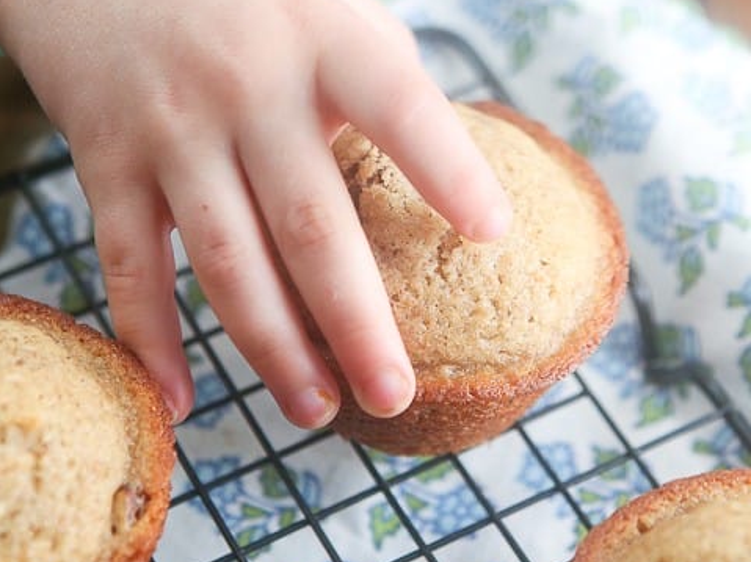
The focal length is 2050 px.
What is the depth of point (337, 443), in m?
0.39
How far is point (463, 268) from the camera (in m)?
0.36
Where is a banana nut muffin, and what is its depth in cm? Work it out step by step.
Pixel: (486, 287)
Edge pixels: (430, 453), (540, 124)
Apparent span = sqrt((540 - 430)^2 + (453 - 124)^2) = 347 px
Actual span ≈ 6.1 cm
Distance from the camera = focal length * actual span / apparent span = 2050 * 6.1 / 347 = 36.0 cm
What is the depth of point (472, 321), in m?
0.35
